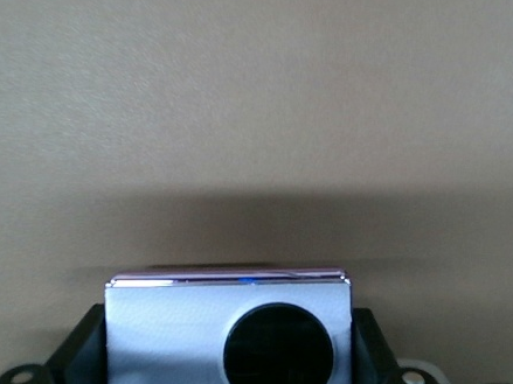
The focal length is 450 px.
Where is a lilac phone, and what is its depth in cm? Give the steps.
Pixel: (229, 351)
Edge pixels: (108, 346), (351, 346)
Size in pixels = 351 - 108 = 243 px
Actual size ~ 7.0 cm
Depth = focal length * actual size / size in pixels = 450 * 7.0 / 243 = 13.0 cm
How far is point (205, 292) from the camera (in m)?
0.131
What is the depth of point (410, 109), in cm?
17.4
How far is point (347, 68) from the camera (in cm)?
17.1
